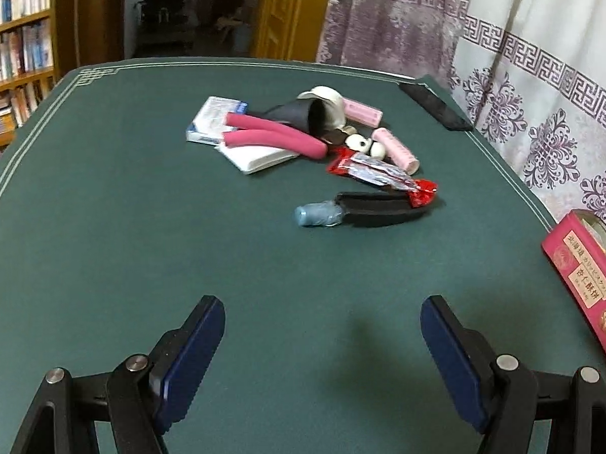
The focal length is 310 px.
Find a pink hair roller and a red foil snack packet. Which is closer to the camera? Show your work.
Pink hair roller: at (403, 158), depth ≈ 35.1 cm
Red foil snack packet: at (361, 167), depth ≈ 31.4 cm
Comparison: 31.4 < 35.1
Closer to the camera: red foil snack packet
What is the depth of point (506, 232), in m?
0.324
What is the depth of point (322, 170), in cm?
33.0
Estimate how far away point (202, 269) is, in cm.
21.6
